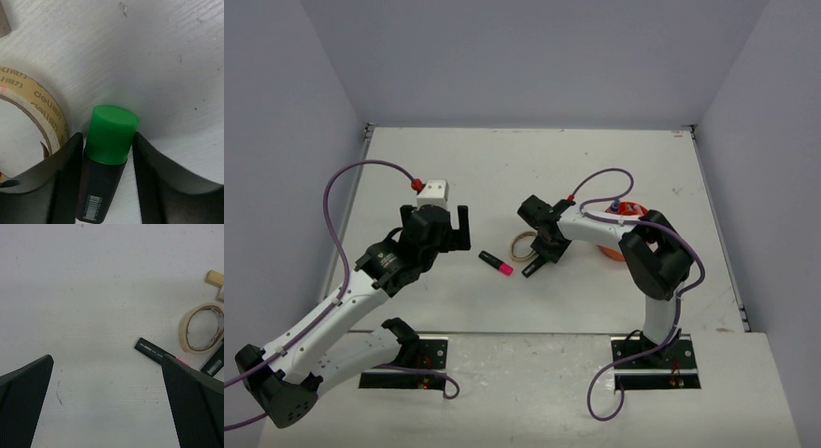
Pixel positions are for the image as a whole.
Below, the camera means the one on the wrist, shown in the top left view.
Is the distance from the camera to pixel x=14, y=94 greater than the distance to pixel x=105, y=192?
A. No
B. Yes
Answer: A
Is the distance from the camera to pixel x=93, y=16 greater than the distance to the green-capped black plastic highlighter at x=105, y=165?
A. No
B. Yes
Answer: A
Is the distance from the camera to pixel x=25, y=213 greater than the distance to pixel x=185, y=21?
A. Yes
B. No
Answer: B
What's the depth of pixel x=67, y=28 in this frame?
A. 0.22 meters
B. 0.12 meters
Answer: B
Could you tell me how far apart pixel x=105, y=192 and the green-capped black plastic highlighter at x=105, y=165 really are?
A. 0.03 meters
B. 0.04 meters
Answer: A
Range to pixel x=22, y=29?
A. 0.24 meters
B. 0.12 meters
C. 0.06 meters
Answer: B
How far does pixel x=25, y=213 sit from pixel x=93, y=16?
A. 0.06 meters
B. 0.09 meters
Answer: B
